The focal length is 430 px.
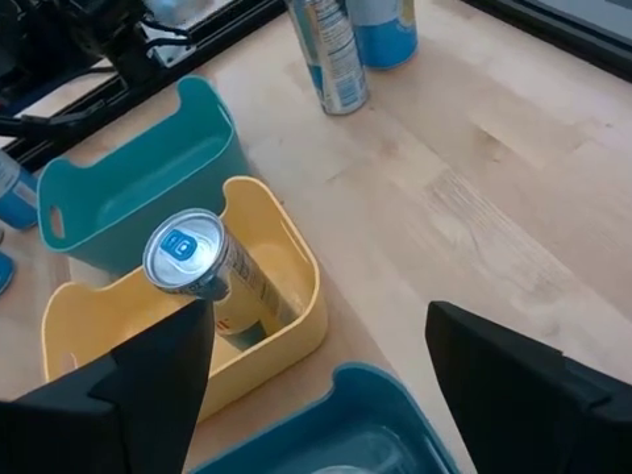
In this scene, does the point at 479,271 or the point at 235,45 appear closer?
the point at 479,271

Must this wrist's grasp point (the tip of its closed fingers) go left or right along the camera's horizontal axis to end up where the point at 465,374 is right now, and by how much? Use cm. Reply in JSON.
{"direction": "right", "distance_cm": 2.9}

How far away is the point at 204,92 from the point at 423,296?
0.29 metres

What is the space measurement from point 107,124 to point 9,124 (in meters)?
0.12

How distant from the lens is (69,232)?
41.1 cm

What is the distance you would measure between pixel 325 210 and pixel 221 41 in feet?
1.13

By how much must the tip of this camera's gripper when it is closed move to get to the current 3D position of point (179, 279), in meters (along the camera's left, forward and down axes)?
(0.075, 0.114, 0.004)

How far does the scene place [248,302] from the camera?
25.9cm

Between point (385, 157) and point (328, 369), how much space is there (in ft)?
0.67

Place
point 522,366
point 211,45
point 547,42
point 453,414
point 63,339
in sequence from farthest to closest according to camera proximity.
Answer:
point 211,45
point 547,42
point 63,339
point 453,414
point 522,366

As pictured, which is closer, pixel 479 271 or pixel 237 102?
pixel 479 271

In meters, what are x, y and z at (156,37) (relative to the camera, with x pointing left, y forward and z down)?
(0.231, 0.597, -0.288)

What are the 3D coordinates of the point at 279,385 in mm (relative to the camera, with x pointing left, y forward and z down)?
(28, 319, 112)

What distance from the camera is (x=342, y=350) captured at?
12.64 inches

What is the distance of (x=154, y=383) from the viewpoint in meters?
0.07

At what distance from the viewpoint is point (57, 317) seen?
319mm

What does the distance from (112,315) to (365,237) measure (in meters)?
0.23

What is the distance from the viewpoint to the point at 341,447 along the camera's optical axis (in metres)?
0.28

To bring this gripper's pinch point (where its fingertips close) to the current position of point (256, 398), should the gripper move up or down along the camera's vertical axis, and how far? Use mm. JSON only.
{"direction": "down", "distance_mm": 103}

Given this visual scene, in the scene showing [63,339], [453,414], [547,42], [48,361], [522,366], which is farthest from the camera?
[547,42]

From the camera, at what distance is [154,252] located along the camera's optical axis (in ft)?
0.78

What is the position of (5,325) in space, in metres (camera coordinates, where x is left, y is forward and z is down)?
(0.334, 0.430, 0.096)

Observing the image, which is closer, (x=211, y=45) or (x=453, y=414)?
(x=453, y=414)

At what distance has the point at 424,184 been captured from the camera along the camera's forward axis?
0.38m

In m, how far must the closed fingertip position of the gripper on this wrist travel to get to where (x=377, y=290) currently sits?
0.24

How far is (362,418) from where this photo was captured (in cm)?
28.2

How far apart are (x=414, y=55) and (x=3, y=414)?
1.653ft
